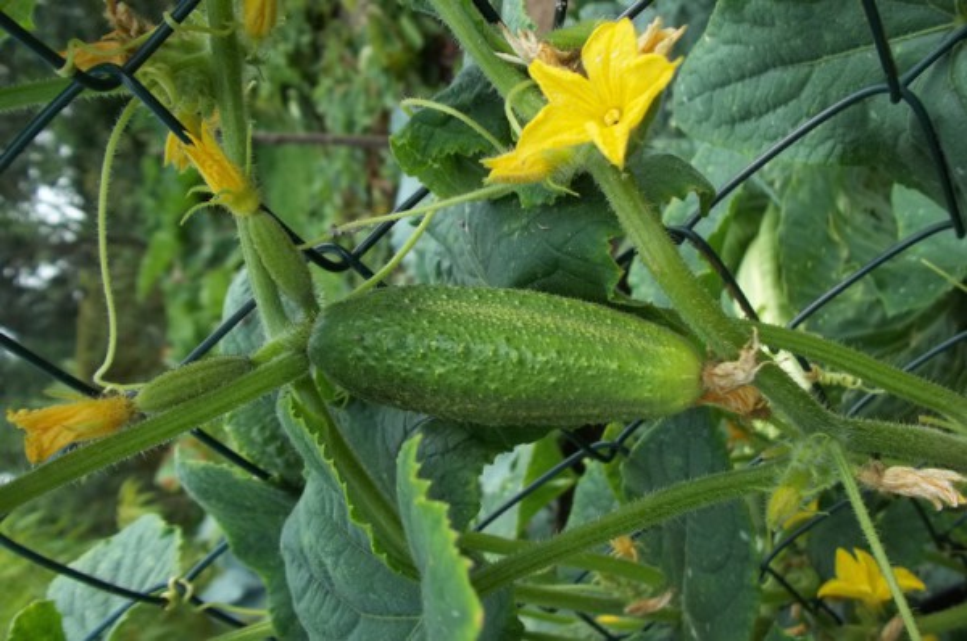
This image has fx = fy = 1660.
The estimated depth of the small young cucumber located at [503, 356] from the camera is 41.6 cm.
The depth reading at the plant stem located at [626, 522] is 43.4 cm.
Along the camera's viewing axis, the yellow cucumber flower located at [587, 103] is 39.9 cm out.
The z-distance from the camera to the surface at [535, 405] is 42.1 cm.
